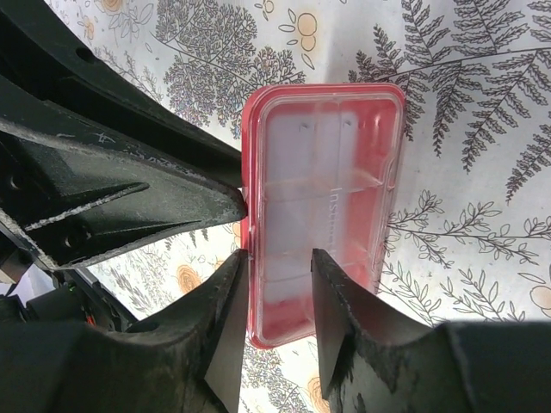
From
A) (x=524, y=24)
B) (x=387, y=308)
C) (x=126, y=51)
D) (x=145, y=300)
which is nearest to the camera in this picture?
(x=387, y=308)

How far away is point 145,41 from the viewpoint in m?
0.256

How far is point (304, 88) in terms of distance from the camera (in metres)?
0.125

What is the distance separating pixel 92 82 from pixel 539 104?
157 mm

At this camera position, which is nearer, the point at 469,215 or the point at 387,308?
the point at 387,308

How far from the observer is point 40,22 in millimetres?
139

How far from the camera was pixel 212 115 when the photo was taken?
0.764 feet

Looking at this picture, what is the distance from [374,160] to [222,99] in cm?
11.1

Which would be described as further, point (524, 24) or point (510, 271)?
point (510, 271)

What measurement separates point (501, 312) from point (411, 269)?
0.039 m

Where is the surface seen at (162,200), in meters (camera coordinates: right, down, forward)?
(-0.041, -0.002, 0.137)

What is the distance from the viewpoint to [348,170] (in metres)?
0.147

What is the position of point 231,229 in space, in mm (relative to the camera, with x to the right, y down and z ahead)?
(-30, 16, 256)

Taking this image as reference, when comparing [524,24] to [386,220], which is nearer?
[524,24]

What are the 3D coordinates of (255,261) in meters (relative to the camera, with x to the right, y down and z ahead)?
(-0.008, 0.021, 0.142)

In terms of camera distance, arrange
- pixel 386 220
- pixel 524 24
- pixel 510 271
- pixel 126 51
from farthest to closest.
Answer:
pixel 126 51 → pixel 386 220 → pixel 510 271 → pixel 524 24

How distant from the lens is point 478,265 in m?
0.150

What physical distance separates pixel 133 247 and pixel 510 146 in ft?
0.481

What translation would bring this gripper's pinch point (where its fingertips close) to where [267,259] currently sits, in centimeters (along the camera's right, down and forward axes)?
(-0.5, 0.1, -0.5)

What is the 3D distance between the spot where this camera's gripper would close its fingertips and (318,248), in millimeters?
16

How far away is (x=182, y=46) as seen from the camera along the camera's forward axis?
9.10 inches

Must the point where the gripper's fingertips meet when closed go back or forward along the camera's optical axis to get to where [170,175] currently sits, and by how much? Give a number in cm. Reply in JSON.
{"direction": "back", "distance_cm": 2.1}

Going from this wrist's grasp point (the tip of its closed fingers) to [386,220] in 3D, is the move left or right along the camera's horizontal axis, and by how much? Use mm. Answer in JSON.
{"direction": "right", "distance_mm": 48}

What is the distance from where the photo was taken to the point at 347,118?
0.448ft

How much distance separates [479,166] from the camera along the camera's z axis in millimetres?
139

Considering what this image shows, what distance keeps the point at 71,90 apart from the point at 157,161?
0.154 ft

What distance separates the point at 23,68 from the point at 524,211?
19.0 cm
